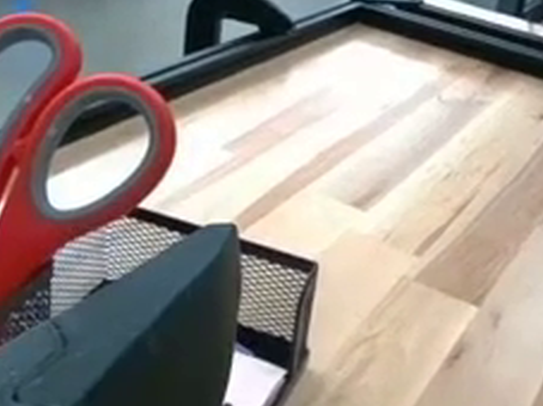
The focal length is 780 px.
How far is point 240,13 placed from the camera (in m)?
0.70

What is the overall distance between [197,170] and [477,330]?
20.8 cm

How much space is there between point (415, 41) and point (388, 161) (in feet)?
0.94

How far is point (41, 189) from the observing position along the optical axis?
0.777 feet

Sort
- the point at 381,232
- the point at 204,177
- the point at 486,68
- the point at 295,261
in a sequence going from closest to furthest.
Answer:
the point at 295,261 < the point at 381,232 < the point at 204,177 < the point at 486,68

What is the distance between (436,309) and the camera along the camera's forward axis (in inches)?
15.86

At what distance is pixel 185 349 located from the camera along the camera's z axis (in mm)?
85

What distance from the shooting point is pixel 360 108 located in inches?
24.36

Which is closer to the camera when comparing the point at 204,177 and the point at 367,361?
the point at 367,361

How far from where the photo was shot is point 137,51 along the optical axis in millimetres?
3046

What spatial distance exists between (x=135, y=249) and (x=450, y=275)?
0.563 feet

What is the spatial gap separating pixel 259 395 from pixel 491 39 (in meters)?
0.56

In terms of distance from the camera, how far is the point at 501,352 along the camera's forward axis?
377mm

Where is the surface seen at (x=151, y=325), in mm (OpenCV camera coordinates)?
(-11, 11, 76)

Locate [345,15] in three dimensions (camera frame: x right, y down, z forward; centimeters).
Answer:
(7.8, -19.5, 79.0)

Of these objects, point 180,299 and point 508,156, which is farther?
point 508,156

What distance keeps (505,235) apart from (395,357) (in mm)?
141

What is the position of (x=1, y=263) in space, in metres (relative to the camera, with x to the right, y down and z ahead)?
(-0.076, 0.017, 0.234)

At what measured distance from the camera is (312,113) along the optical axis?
0.60m

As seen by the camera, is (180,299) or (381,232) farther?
(381,232)

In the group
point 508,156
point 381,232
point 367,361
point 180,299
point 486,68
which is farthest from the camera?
point 486,68

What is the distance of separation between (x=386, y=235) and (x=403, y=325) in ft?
0.26

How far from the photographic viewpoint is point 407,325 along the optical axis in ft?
1.28
